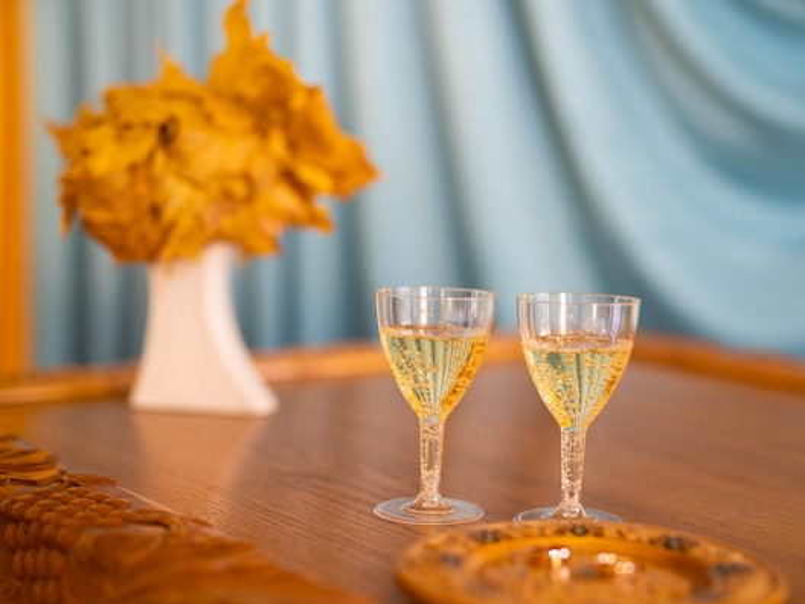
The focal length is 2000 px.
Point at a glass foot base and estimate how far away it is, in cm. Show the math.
Location: (429, 516)
Edge pixels: (375, 511), (482, 513)
Apparent size = √((482 - 375)² + (513 - 511)²) = 107 px
Physical size ≈ 6.1 cm
Depth = focal length × physical size / apparent size = 2000 × 6.1 / 107 = 114.0 cm
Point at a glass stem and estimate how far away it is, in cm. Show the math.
Location: (430, 465)
Edge pixels: (430, 510), (432, 415)
Apparent size = √((432 - 430)² + (510 - 415)²) = 95 px
Physical size ≈ 5.5 cm
Depth = focal length × physical size / apparent size = 2000 × 5.5 / 95 = 115.8 cm
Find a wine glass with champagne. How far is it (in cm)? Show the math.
Location: (433, 382)
Edge pixels: (427, 522), (436, 287)
Apparent size = √((436 - 427)² + (522 - 287)²) = 235 px
Physical size ≈ 13.3 cm
Depth = focal length × physical size / apparent size = 2000 × 13.3 / 235 = 113.2 cm
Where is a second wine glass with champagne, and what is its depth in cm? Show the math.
Location: (575, 374)
Edge pixels: (566, 517), (578, 295)
Apparent size = √((578 - 566)² + (517 - 295)²) = 222 px
Physical size ≈ 12.3 cm
Depth = focal length × physical size / apparent size = 2000 × 12.3 / 222 = 110.8 cm
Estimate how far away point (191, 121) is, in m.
1.420
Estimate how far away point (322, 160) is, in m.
1.462
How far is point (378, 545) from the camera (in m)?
1.071
